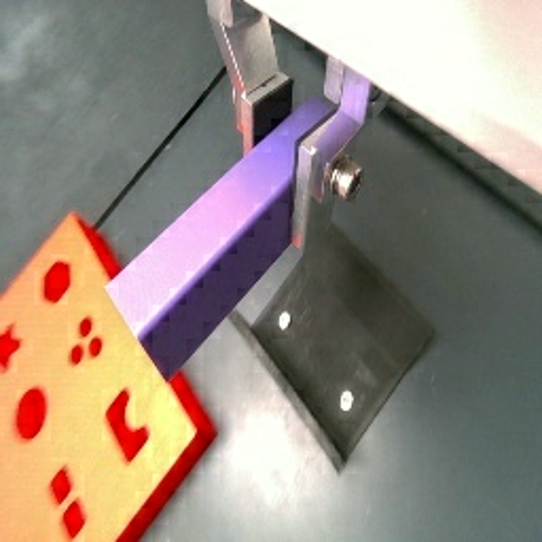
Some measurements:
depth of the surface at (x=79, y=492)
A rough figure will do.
11 inches

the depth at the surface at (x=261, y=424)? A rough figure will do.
12 inches

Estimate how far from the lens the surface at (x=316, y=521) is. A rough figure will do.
11 inches

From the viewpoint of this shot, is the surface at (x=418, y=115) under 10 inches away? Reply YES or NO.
NO

